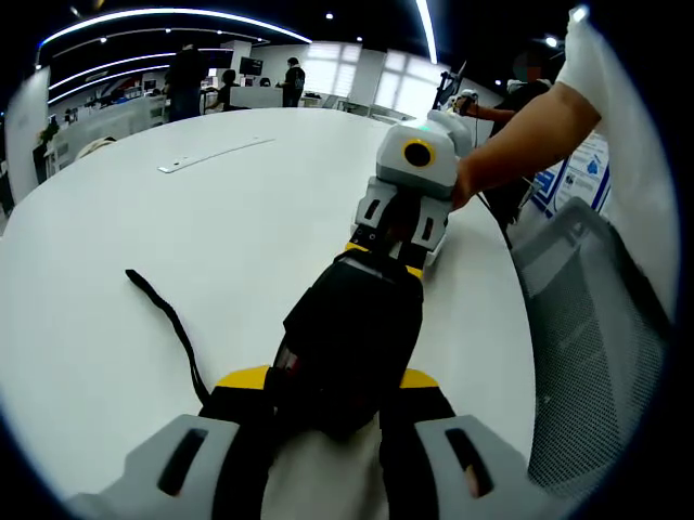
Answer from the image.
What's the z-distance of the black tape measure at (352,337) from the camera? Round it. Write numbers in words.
Seven centimetres.
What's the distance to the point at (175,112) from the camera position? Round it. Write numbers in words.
One hundred fifty-six centimetres.
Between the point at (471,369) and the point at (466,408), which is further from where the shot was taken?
The point at (471,369).
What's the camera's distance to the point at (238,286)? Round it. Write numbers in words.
Sixteen centimetres.
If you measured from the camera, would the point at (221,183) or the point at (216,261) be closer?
The point at (216,261).
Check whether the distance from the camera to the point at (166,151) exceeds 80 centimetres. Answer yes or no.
No.
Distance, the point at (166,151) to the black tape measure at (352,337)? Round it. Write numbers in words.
Fifty-six centimetres.
